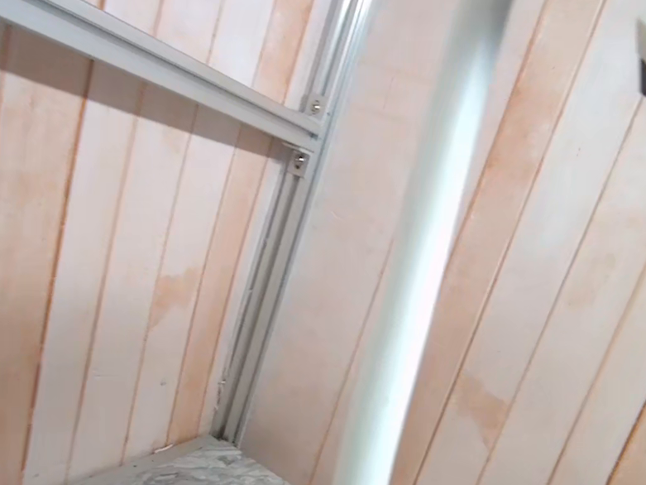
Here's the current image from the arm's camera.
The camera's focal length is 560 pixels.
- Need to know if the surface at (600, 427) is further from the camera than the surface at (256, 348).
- no
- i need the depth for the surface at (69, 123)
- ~463 mm
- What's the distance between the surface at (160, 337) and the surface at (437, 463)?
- ~340 mm
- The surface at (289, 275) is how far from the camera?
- ~709 mm
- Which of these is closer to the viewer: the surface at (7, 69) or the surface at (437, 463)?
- the surface at (7, 69)
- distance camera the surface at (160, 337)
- ~605 mm
